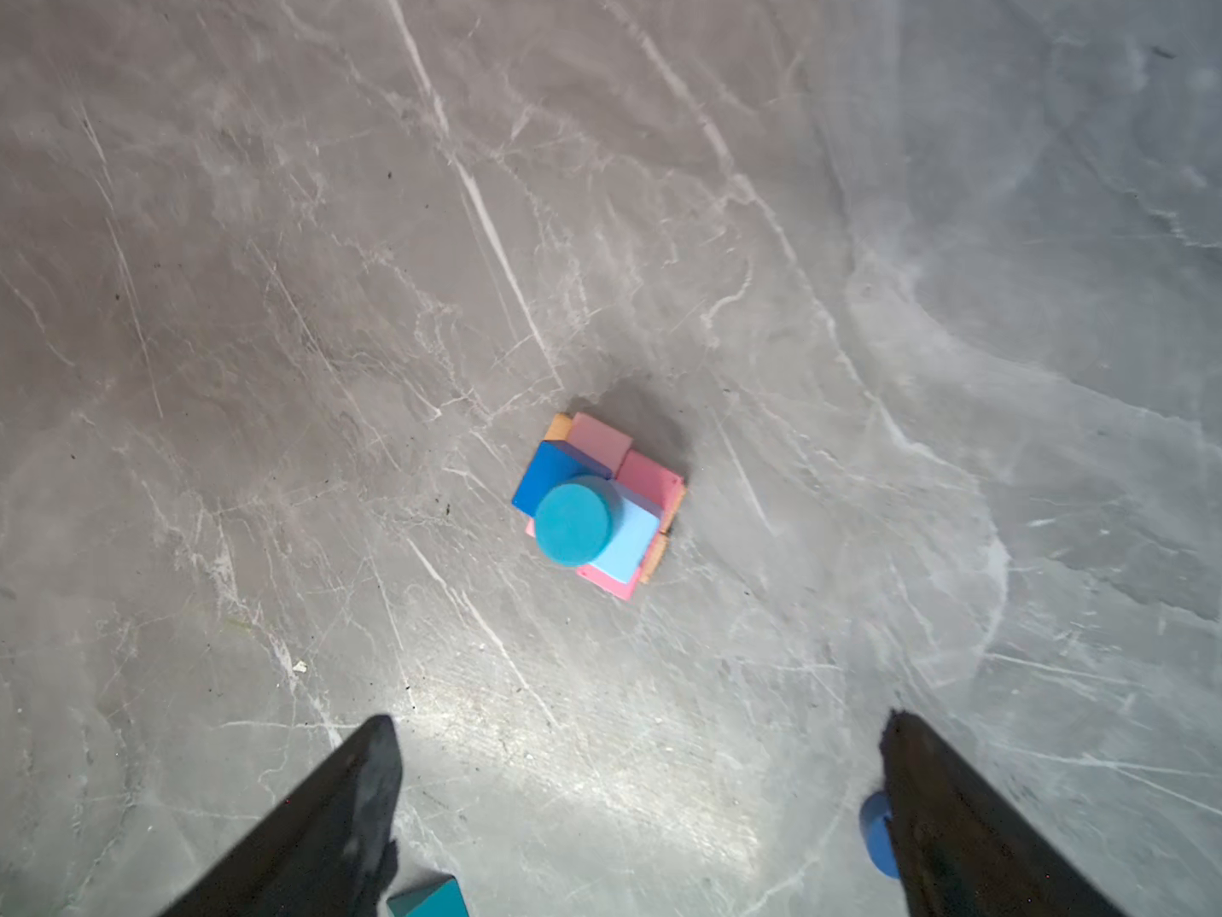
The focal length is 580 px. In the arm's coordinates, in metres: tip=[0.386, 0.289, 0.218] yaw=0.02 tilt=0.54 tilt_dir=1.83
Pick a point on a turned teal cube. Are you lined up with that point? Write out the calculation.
Turned teal cube: at (430, 910)
Spot straight below the gripper: (692, 546)
Gap right in the image ≈ -0.135 m
Gap up in the image ≈ -0.174 m
Image right, in the arm's axes = (cos(yaw), sin(yaw)) = (cos(0.02), sin(0.02)) = (1.000, 0.020)
Image up, in the arm's axes = (-sin(yaw), cos(yaw)) = (-0.020, 1.000)
Move = gap right × image right + gap up × image up = -0.135 × (1.000, 0.020) + (-0.174) × (-0.020, 1.000) = (-0.132, -0.177) m
Target = tip + move = (0.386, 0.289) + (-0.132, -0.177) = (0.254, 0.112) m
Distance to move = √((-0.132)² + (-0.177)²) = 0.221 m
Lined up (within 0.02 m)? 0.221 ≥ 0.02, so no
